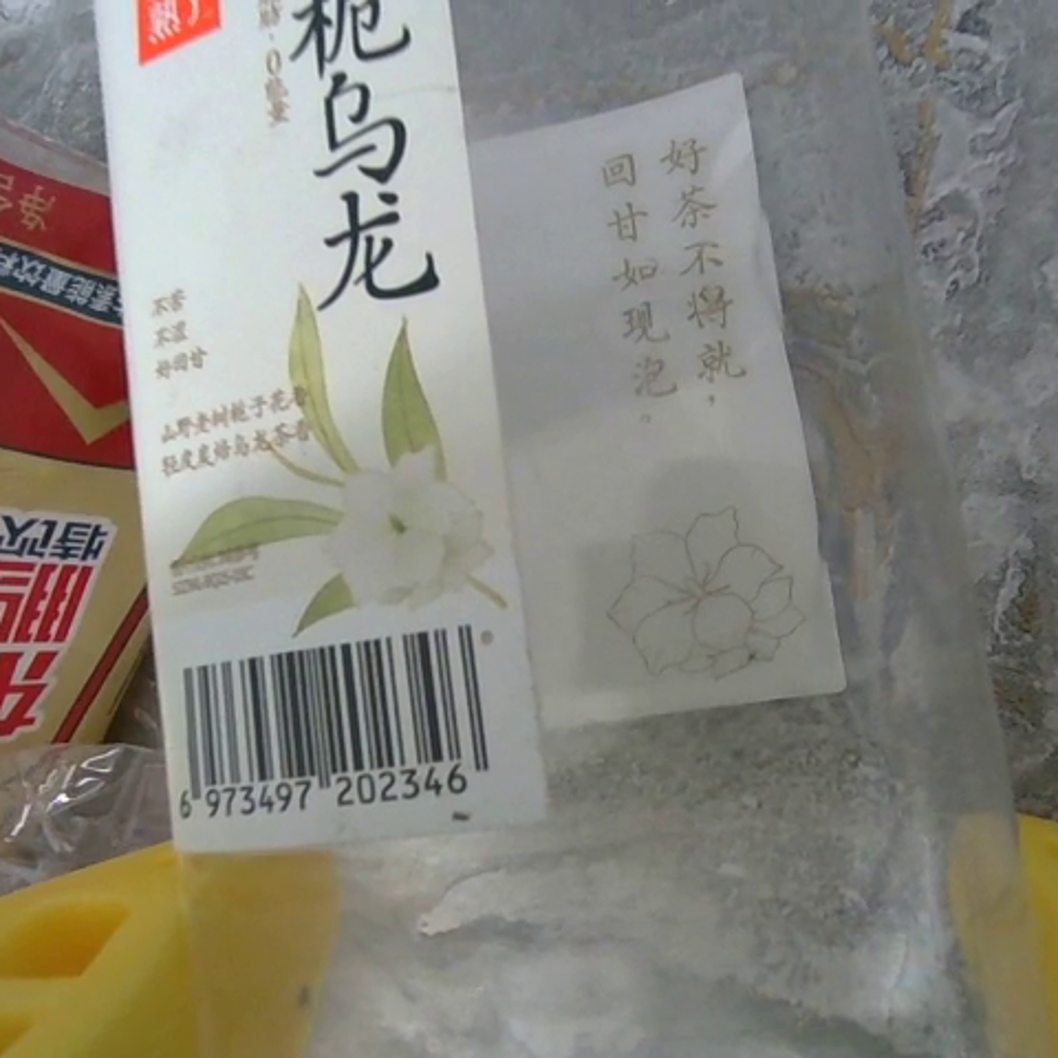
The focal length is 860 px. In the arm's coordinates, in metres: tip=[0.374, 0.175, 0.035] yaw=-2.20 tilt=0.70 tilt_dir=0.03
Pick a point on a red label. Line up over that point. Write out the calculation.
Red label: at (27, 375)
Going straight down, the gripper lands at: (713, 817)
Offset right in the image ≈ -0.076 m
Offset up in the image ≈ 0.058 m
Image right, in the arm's axes = (cos(yaw), sin(yaw)) = (cos(-2.20), sin(-2.20)) = (-0.589, -0.808)
Image up, in the arm's axes = (-sin(yaw), cos(yaw)) = (0.808, -0.589)
Move = offset right × image right + offset up × image up = -0.076 × (-0.589, -0.808) + 0.058 × (0.808, -0.589) = (0.092, 0.027) m
Goal = tip + move = (0.374, 0.175) + (0.092, 0.027) = (0.466, 0.202) m
Length of the move = √(0.092² + 0.027²) = 0.096 m
Lined up already (within 0.02 m)? 0.096 ≥ 0.02, so no
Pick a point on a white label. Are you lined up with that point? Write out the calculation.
White label: at (673, 571)
Going straight down, the gripper lands at: (713, 817)
Offset right in the image ≈ -0.004 m
Offset up in the image ≈ 0.031 m
Image right, in the arm's axes = (cos(yaw), sin(yaw)) = (cos(-2.20), sin(-2.20)) = (-0.589, -0.808)
Image up, in the arm's axes = (-sin(yaw), cos(yaw)) = (0.808, -0.589)
Move = offset right × image right + offset up × image up = -0.004 × (-0.589, -0.808) + 0.031 × (0.808, -0.589) = (0.027, -0.015) m
Goal = tip + move = (0.374, 0.175) + (0.027, -0.015) = (0.401, 0.160) m
Length of the move = √(0.027² + (-0.015)²) = 0.031 m
Lined up (within 0.02 m)? 0.031 ≥ 0.02, so no
